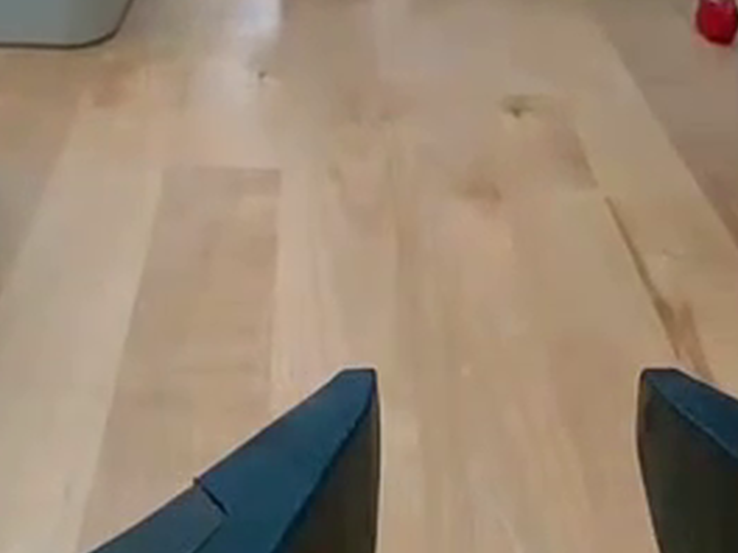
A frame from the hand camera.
camera depth of pixel 4,300: 0.32 meters
pixel 666,12 distance to camera: 0.57 meters
viewer distance to pixel 177,275: 0.33 meters
more distant: pixel 387,319 or pixel 339,68: pixel 339,68
